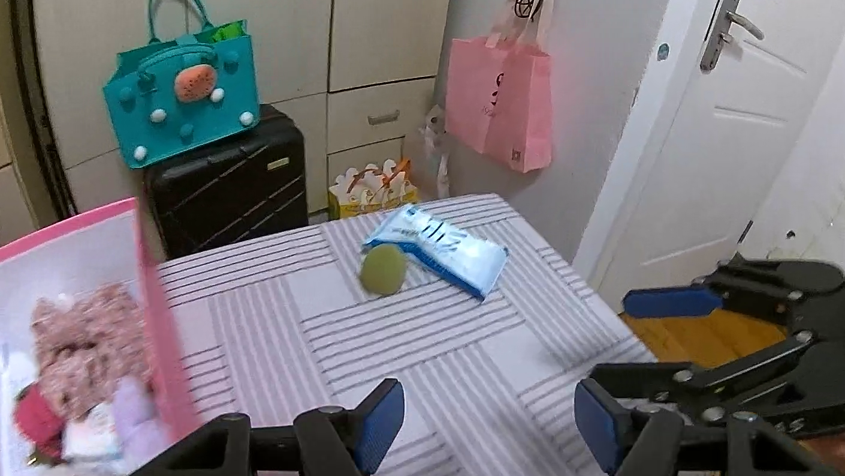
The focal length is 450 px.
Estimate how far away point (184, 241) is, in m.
0.775
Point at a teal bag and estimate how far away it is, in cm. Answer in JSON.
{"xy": [184, 93], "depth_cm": 60.6}
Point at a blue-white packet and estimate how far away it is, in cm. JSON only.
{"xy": [471, 263], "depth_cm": 42.0}
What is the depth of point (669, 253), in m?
1.293
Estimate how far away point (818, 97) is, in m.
1.133
